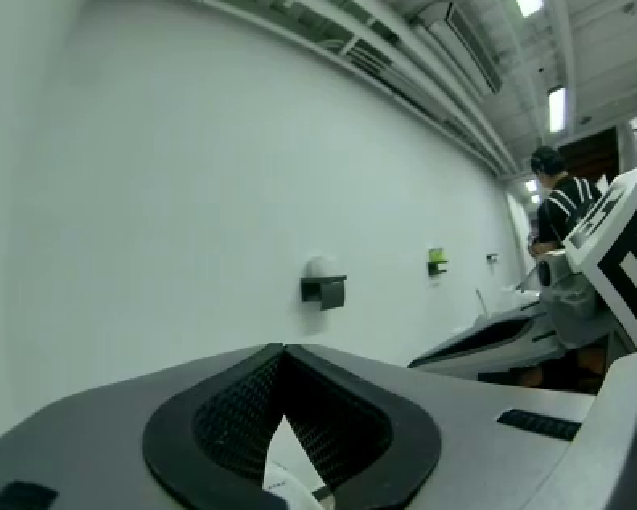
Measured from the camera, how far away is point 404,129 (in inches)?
74.36

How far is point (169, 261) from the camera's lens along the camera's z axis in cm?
70.5

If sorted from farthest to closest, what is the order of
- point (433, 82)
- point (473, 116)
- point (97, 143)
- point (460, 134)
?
point (460, 134)
point (473, 116)
point (433, 82)
point (97, 143)

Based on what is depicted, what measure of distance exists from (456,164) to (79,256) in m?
3.314

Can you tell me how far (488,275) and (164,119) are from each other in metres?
3.519

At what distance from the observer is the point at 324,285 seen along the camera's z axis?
0.989 m

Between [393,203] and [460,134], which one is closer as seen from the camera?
[393,203]

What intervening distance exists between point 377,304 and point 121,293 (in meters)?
1.192

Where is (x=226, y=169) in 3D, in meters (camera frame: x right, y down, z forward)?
(-0.357, -0.332, 0.862)

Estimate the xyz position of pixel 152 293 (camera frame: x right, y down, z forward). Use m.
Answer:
(-0.518, 0.136, 0.660)

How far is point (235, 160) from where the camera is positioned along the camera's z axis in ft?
2.931

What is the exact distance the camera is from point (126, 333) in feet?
1.953

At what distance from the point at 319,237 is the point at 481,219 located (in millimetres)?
2824

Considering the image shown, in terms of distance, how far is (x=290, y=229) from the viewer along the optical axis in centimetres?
103.2

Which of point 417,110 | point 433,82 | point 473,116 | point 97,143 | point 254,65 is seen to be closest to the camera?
point 97,143

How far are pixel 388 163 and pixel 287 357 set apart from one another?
1.728 metres

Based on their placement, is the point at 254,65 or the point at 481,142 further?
the point at 481,142

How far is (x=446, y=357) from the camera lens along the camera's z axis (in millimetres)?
154

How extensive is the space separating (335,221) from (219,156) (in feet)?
2.064

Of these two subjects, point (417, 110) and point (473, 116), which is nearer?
point (417, 110)

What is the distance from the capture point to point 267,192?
0.977 meters

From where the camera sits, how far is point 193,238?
2.511 feet

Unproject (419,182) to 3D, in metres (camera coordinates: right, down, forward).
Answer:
(0.819, -0.562, 1.872)
